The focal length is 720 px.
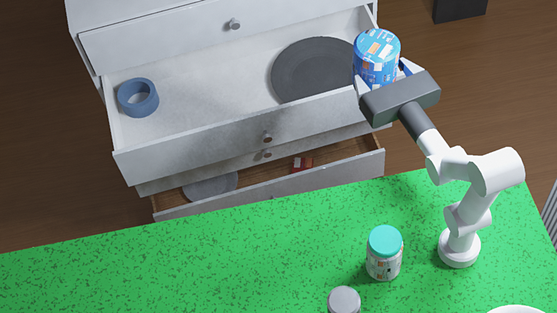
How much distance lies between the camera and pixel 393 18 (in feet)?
8.972

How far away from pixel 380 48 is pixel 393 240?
0.368 meters

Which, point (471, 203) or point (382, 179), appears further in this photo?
point (382, 179)

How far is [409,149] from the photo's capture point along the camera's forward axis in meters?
2.405

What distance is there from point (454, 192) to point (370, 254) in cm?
25.2

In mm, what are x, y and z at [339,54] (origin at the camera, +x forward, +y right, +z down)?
(1995, 170, -282)

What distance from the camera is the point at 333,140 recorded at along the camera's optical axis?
2.030 meters

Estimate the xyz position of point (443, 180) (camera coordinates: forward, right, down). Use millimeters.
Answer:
(1231, 283, 41)

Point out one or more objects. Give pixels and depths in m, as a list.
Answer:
- jar (375, 58): 1.322 m

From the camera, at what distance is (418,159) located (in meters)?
2.382

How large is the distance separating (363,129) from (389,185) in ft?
2.172

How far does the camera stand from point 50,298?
131.6cm

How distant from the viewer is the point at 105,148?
2521 millimetres

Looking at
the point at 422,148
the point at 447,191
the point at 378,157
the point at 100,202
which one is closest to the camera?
the point at 422,148

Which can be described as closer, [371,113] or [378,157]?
[371,113]

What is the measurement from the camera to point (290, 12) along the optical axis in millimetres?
1832

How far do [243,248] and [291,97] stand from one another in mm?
679

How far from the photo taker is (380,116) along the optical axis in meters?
1.307
